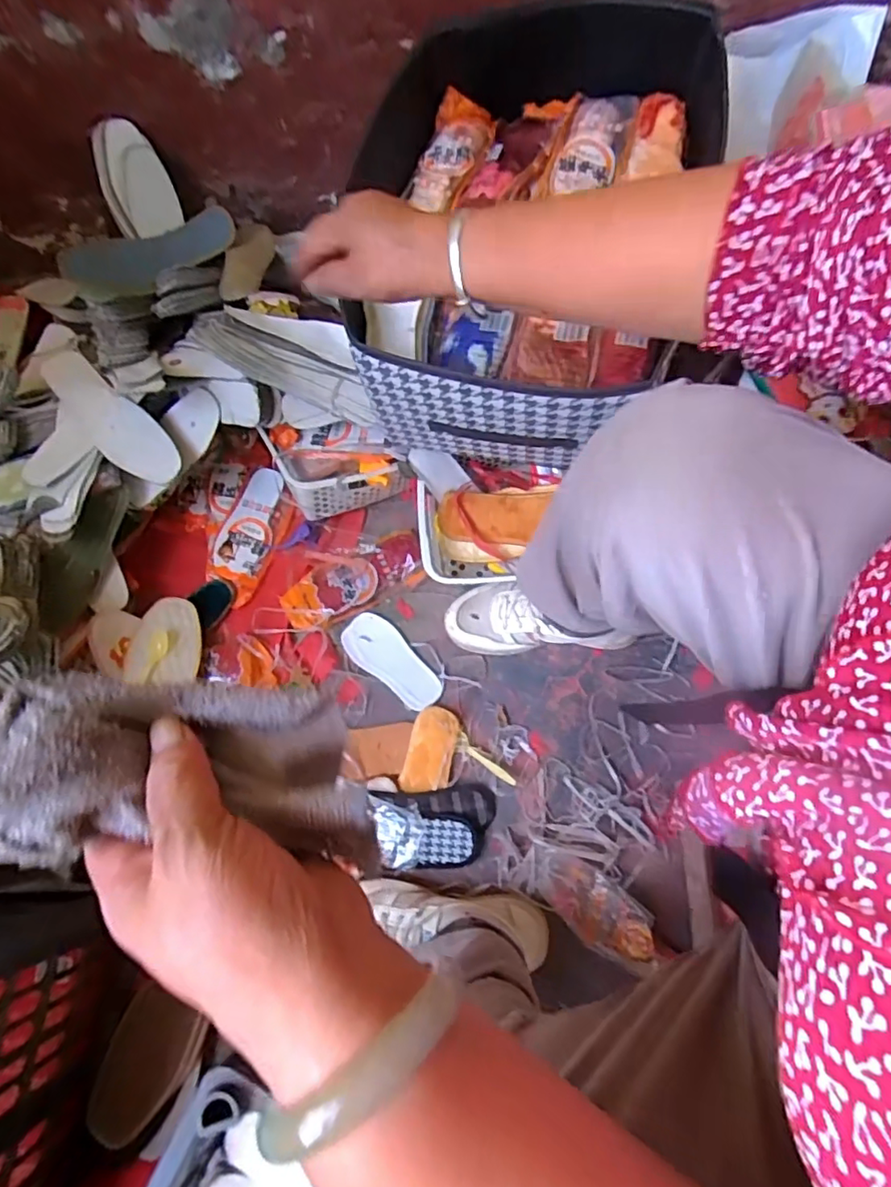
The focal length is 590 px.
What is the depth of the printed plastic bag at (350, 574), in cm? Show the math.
Edges: (280, 596), (422, 569)
Real size ≈ 19.5 cm
Size in pixels = sqrt((422 - 280)^2 + (596 - 569)^2) = 145 px
Distance from the camera = focal length * real size / size in pixels = 590 * 19.5 / 145 = 79.3 cm
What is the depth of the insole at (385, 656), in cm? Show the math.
Edges: (349, 622), (437, 701)
Real size ≈ 15.2 cm
Size in pixels = sqrt((437 - 349)^2 + (701 - 622)^2) = 118 px
Distance from the camera = focal length * real size / size in pixels = 590 * 15.2 / 118 = 76.0 cm
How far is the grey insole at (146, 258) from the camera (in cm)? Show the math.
Edges: (61, 277), (236, 230)
Real size ≈ 26.5 cm
Size in pixels = sqrt((236 - 61)^2 + (277 - 230)^2) = 181 px
Distance from the camera = focal length * real size / size in pixels = 590 * 26.5 / 181 = 86.4 cm
